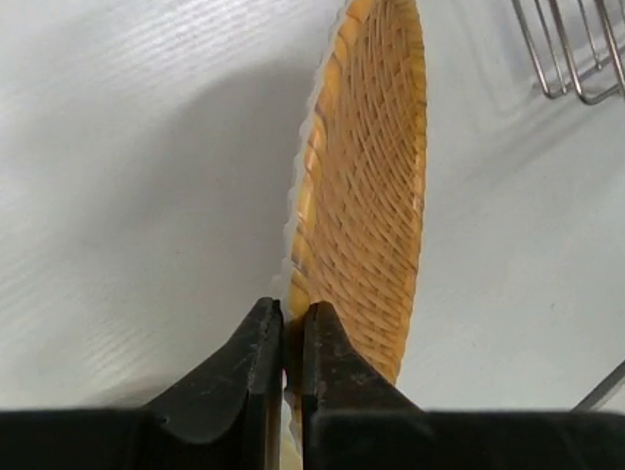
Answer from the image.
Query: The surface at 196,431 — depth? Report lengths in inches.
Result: Approximately 2.5 inches.
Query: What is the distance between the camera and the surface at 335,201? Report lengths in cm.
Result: Approximately 16.4 centimetres.
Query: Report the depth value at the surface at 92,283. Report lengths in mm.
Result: Approximately 241 millimetres.
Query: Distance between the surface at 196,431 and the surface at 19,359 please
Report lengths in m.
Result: Approximately 0.202 metres.
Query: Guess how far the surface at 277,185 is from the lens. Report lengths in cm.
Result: Approximately 26.9 centimetres.
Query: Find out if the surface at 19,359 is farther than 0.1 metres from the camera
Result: Yes.
